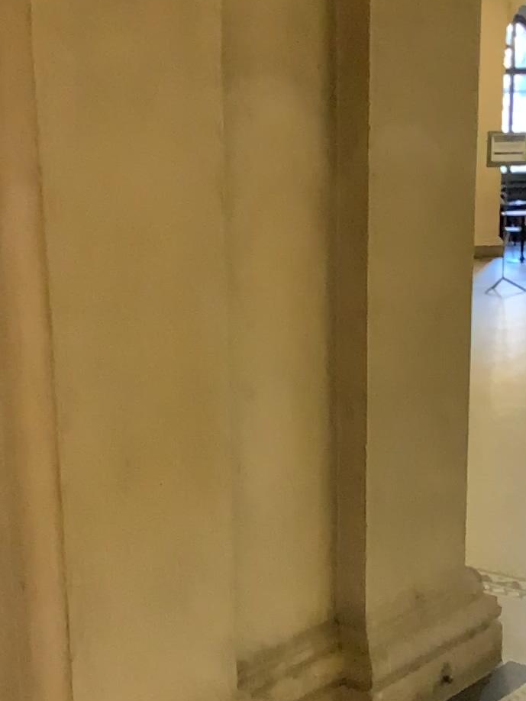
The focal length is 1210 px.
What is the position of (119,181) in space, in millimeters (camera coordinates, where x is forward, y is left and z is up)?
(2525, 294, 344)

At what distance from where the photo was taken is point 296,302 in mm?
3165

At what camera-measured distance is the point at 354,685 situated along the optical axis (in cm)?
332

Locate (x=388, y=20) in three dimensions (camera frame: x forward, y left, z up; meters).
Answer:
(3.20, -0.32, 0.84)

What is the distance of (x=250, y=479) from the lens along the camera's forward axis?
305 cm

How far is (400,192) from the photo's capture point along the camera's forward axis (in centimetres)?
333

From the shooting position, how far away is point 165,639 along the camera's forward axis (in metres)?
2.76

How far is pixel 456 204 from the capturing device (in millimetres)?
3523

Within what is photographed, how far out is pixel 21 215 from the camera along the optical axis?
2430 millimetres

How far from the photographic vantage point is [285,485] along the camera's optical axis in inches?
125

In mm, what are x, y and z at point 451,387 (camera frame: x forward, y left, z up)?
(3616, -560, -111)

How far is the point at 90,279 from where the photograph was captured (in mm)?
2489

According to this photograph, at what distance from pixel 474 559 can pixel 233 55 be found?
8.50ft
